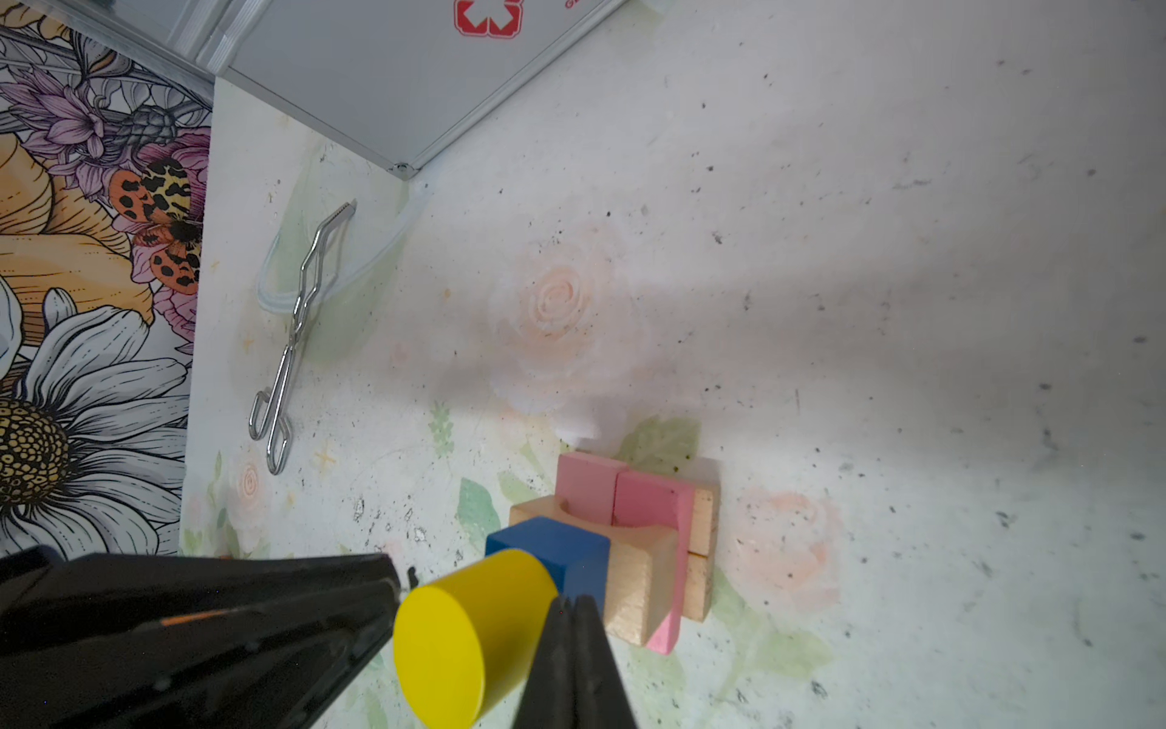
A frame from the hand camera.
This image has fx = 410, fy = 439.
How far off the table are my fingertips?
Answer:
The drop is 102mm.
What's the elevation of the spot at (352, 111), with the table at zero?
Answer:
Its height is 57mm.
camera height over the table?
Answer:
The camera is at 185mm.
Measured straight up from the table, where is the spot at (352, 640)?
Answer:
Its height is 117mm.
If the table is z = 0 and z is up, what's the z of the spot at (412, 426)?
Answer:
It's 0mm up.
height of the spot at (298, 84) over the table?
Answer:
It's 83mm up.
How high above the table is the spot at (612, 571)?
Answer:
It's 60mm up.
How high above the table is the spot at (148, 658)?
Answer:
Its height is 154mm.
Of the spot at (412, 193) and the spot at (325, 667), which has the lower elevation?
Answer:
It's the spot at (412, 193).
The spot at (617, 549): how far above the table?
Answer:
It's 60mm up.
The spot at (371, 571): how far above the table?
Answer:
Its height is 107mm.
